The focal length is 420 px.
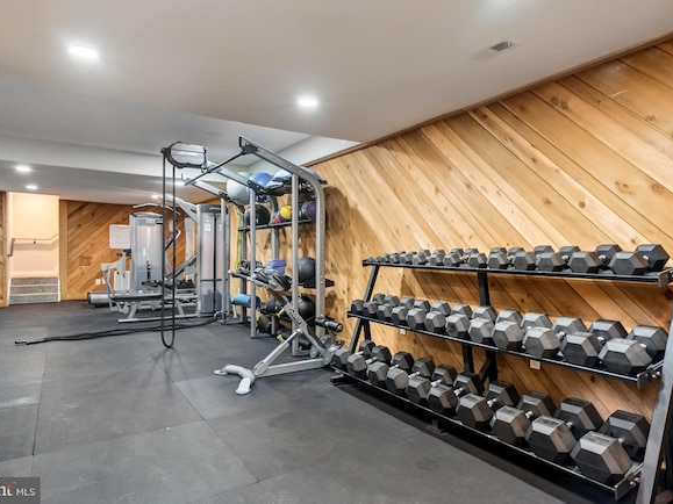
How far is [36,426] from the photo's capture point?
262 cm

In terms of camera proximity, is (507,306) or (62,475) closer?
(62,475)

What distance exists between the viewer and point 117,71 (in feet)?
8.12

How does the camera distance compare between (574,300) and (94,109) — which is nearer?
(574,300)

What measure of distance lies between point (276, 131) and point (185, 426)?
335cm

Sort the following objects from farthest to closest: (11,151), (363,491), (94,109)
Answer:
(11,151)
(94,109)
(363,491)

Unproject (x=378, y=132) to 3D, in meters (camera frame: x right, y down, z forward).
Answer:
(0.37, -1.07, 3.74)

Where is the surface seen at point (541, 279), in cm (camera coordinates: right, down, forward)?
(129, 17, 264)

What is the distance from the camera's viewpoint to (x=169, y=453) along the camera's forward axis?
231 cm

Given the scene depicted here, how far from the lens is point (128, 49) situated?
87.1 inches

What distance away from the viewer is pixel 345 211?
176 inches

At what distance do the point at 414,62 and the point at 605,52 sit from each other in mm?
986

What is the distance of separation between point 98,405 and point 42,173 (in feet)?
15.2

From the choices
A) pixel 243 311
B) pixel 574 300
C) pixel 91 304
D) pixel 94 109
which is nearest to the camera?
pixel 574 300

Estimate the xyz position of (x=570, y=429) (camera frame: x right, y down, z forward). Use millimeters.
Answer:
(1159, 880, 2085)

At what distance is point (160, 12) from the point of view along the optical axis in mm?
1884

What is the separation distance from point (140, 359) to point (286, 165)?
2494 mm

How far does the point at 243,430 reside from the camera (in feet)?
8.60

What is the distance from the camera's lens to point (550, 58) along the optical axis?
230cm

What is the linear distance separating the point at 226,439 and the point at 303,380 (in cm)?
121

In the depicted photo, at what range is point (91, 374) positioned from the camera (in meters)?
3.73

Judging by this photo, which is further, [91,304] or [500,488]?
[91,304]

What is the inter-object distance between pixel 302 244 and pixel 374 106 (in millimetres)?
2527
